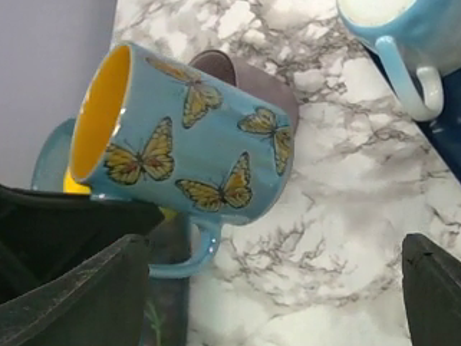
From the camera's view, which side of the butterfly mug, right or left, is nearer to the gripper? Right
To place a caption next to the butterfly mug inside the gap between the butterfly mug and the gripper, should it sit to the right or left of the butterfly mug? Right
